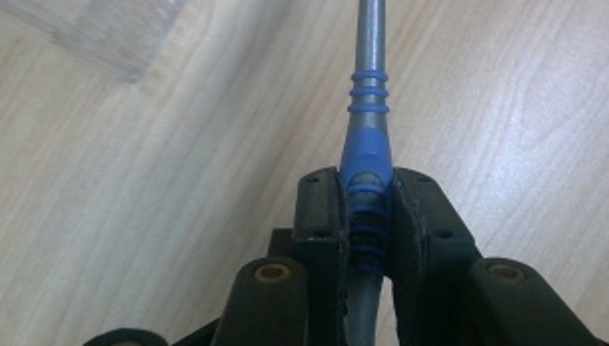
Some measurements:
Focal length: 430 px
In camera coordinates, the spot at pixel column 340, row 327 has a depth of 7.8 centimetres.
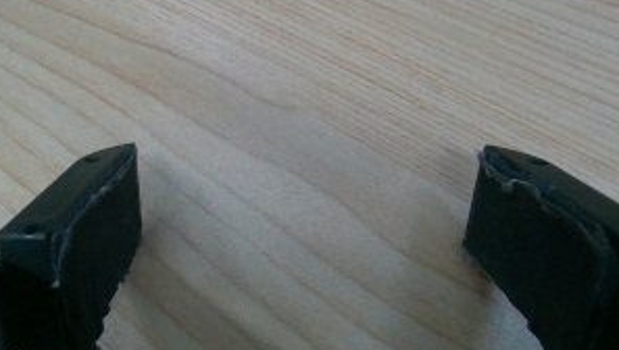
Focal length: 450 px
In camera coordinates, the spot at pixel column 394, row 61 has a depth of 12.9 centimetres.
